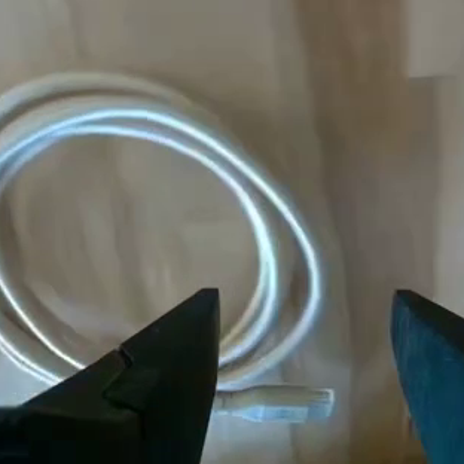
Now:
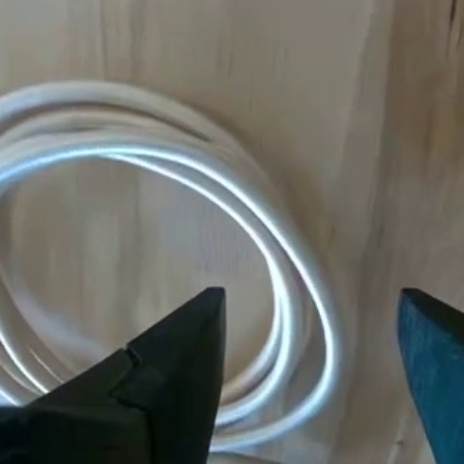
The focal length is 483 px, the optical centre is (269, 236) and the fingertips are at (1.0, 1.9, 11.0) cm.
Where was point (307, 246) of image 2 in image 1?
[273, 176]
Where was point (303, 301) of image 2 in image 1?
[280, 231]
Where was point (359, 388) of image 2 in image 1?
[353, 295]
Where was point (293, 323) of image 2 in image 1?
[275, 255]
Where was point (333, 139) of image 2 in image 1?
[266, 71]
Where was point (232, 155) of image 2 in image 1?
[188, 109]
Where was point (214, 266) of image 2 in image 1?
[198, 215]
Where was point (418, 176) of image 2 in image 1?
[349, 82]
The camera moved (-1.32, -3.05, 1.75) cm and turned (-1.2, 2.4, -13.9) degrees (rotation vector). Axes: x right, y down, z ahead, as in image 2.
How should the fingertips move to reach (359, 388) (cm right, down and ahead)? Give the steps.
In image 1: (353, 295)
Lens distortion: small
With the camera's turn undone = (353, 295) rotated by (1.2, -2.4, 13.9) degrees = (317, 300)
Shift in y = 300 - 388 = -88 px
Pixels from centre = 300 - 236 = 64 px
Depth = (focal length * move down - pixels from centre * move ahead) / shift = (483 * (-3.05) - 64 * 1.75) / (-88) = (-1473.15 - 112) / (-88) = -1585.15 / (-88) = 18.0 cm
Right of the camera = (x - centre x) * depth / focal length = (359 - 269) * 18.0 / 483 = 3.4 cm
Down from the camera = (y - centre y) * depth / focal length = (388 - 236) * 18.0 / 483 = 5.7 cm
From the fingertips = (right, down, depth) - fingertips = (3.4, 5.7, 18.0) - (1.0, 1.9, 11.0) = (2.4, 3.8, 7.0) cm
Would closing now pinch that exact spot? no
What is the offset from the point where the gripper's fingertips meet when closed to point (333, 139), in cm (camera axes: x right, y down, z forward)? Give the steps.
In image 1: (266, 71)
Lens distortion: small
With the camera's turn undone = (266, 71) rotated by (1.2, -2.4, 13.9) degrees = (287, 62)
Shift in y = 62 - 139 = -77 px
Pixels from centre = 62 - 236 = -174 px
Depth = (focal length * move down - pixels from centre * move ahead) / shift = (483 * (-3.05) - (-174) * 1.75) / (-77) = (-1473.15 - (-304.5)) / (-77) = -1168.65 / (-77) = 15.2 cm
Right of the camera = (x - centre x) * depth / focal length = (333 - 269) * 15.2 / 483 = 2.0 cm
Down from the camera = (y - centre y) * depth / focal length = (139 - 236) * 15.2 / 483 = -3.1 cm
From the fingertips = (right, down, depth) - fingertips = (2.0, -3.1, 15.2) - (1.0, 1.9, 11.0) = (1.0, -5.0, 4.2) cm
Would closing now pinch that exact spot? no
